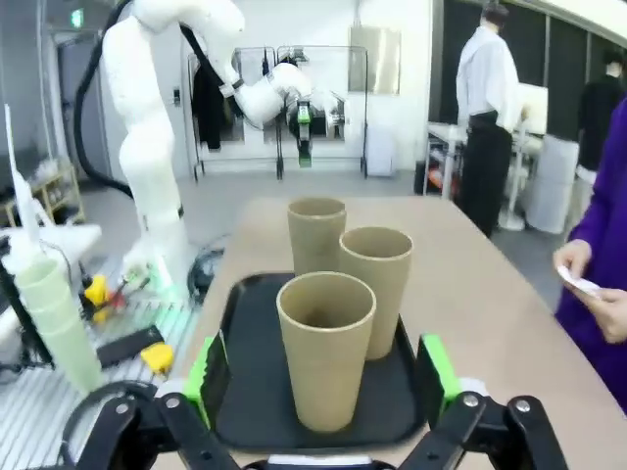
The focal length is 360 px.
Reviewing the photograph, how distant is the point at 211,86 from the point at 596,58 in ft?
16.72

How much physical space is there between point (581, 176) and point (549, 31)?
2763 millimetres

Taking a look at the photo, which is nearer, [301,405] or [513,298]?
[301,405]

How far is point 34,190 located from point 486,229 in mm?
3413

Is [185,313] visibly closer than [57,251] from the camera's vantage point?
Yes

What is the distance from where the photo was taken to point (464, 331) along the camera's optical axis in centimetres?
49.3

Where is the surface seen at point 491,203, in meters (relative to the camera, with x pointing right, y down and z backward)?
(1.142, -0.273, -2.157)

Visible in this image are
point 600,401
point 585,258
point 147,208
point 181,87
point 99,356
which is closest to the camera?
point 600,401

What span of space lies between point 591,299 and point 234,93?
2.851 ft

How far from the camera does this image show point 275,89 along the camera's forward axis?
2.718 ft

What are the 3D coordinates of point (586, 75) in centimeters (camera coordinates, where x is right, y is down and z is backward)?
(366.2, -230.8, -347.4)

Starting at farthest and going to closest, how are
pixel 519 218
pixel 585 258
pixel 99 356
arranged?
pixel 519 218 > pixel 99 356 > pixel 585 258

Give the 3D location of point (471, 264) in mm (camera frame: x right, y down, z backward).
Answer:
(305, 41, -664)

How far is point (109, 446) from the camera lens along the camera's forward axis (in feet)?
0.23

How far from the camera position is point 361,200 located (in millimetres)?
976

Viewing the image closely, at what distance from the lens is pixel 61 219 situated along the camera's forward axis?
2665 millimetres

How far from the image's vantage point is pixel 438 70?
12.312ft

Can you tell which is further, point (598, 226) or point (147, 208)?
point (147, 208)

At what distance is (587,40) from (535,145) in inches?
101.49

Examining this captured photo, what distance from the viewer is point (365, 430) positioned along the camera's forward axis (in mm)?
346

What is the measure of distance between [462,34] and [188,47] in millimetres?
3229

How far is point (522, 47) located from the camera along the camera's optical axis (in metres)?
3.37

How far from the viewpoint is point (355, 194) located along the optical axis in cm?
344.0
